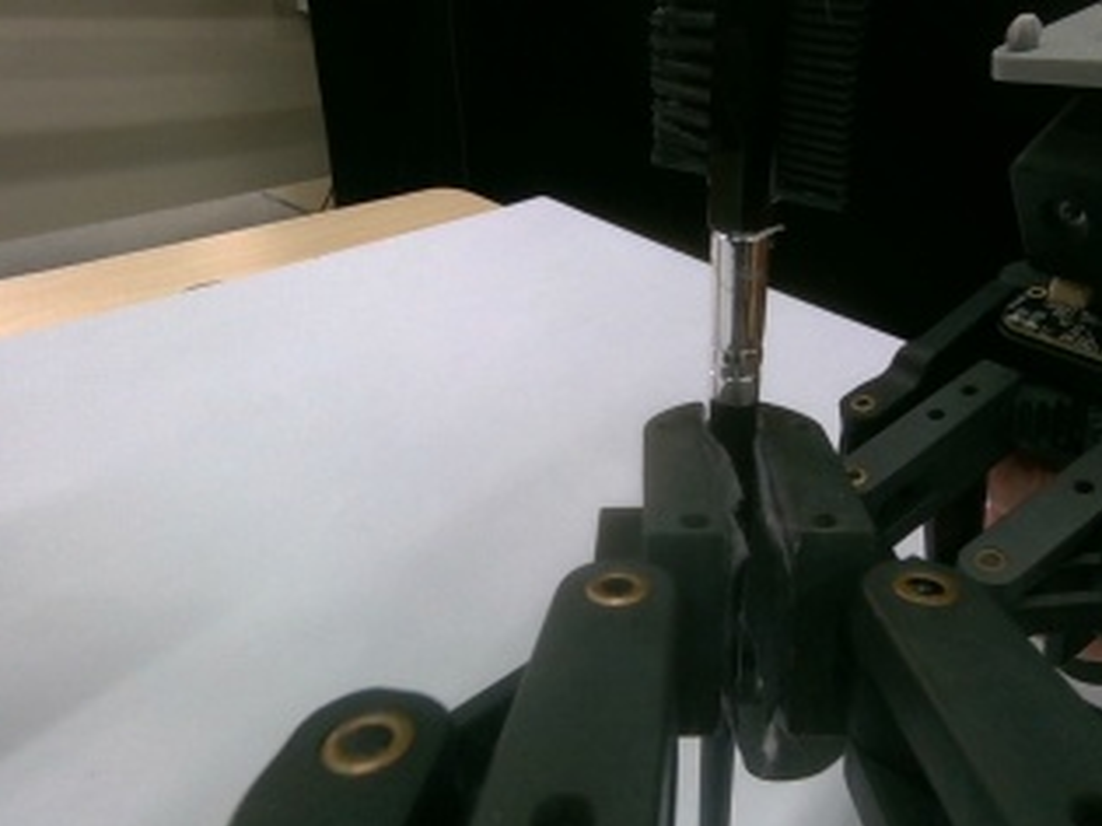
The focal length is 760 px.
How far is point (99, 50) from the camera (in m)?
1.246
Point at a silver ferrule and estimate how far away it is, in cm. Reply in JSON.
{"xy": [739, 250], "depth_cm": 8.4}
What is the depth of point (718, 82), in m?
0.076
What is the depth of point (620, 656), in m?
0.062
